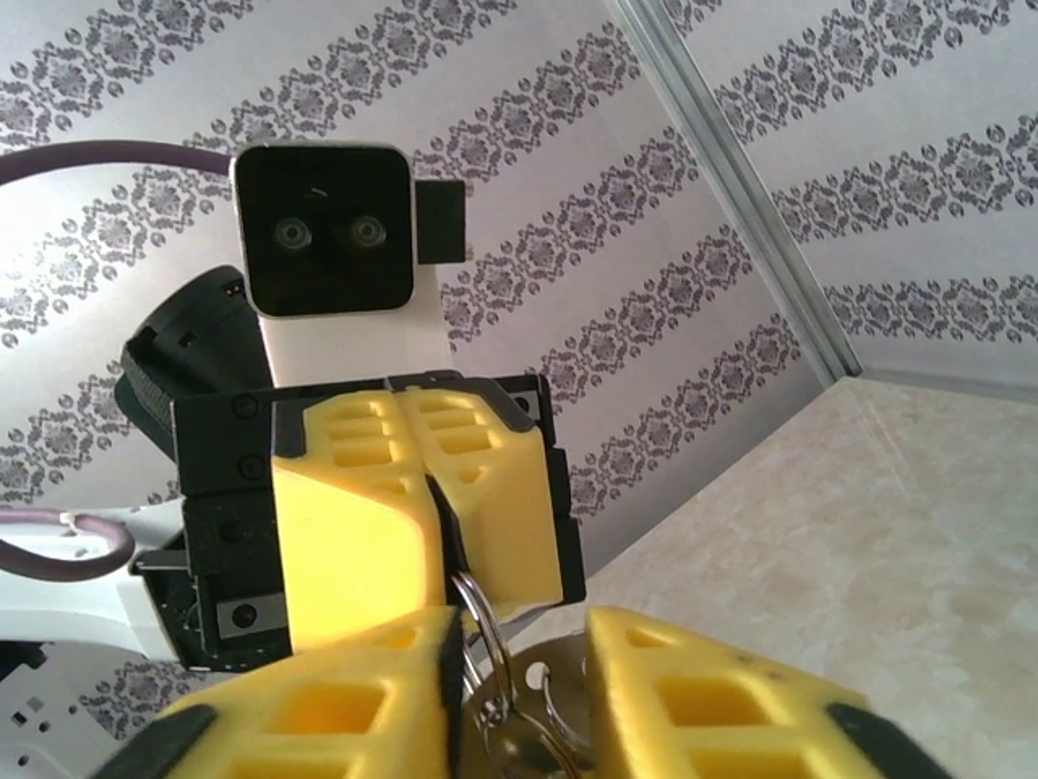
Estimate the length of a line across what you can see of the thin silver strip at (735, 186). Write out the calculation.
Real size ≈ 4.5 cm
Endpoints: (721, 195), (756, 175)
Size in the image = √((756 − 721)² + (195 − 175)²) = 40 px
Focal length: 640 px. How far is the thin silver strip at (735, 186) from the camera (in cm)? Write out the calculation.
Depth = focal length × real size / size in the image = 640 × 4.5 / 40 = 72.0 cm
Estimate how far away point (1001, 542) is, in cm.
45.6
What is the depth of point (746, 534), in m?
0.641
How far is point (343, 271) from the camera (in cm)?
16.8
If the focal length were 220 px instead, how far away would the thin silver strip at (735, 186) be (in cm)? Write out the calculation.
Depth = focal length × real size / size in the image = 220 × 4.5 / 40 = 24.8 cm
